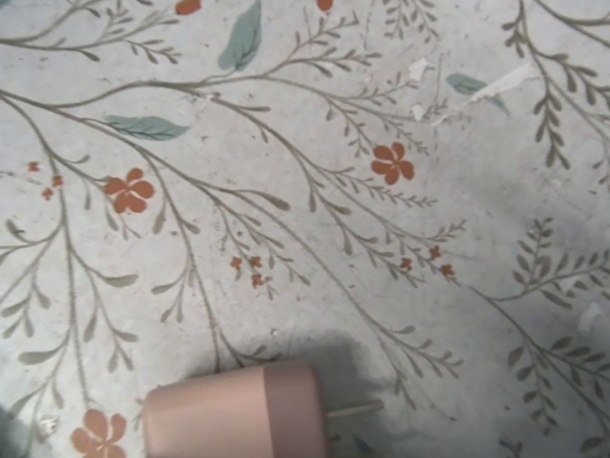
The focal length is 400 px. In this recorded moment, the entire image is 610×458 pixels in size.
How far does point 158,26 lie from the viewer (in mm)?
154

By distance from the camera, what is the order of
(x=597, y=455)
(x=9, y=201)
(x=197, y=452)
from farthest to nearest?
(x=9, y=201)
(x=597, y=455)
(x=197, y=452)

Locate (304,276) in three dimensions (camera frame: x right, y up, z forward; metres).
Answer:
(0.000, -0.015, 0.131)

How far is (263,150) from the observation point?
0.14 metres

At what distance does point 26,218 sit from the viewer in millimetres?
137

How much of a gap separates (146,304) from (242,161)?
5.4 centimetres

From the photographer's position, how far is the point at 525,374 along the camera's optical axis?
0.12m

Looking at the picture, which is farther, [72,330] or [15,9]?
[15,9]

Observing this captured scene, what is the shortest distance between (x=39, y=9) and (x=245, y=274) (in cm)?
11.9

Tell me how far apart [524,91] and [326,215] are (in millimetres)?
81

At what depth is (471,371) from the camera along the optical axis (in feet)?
0.40

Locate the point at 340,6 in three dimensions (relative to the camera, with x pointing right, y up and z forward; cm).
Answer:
(1.3, 7.4, 15.4)

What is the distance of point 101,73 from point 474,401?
0.533 feet

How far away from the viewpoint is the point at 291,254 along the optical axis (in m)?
0.13

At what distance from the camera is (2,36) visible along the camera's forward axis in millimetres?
153

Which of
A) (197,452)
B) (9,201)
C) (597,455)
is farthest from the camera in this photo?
(9,201)

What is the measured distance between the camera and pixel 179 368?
12.4cm

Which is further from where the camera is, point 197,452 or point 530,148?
point 530,148

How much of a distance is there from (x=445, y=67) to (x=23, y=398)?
0.17 metres

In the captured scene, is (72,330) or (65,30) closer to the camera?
(72,330)

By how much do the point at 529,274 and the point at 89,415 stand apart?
0.14 m

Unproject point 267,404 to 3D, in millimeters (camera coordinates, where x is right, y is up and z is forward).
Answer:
(-9, -41, 96)

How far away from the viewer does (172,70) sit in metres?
0.15
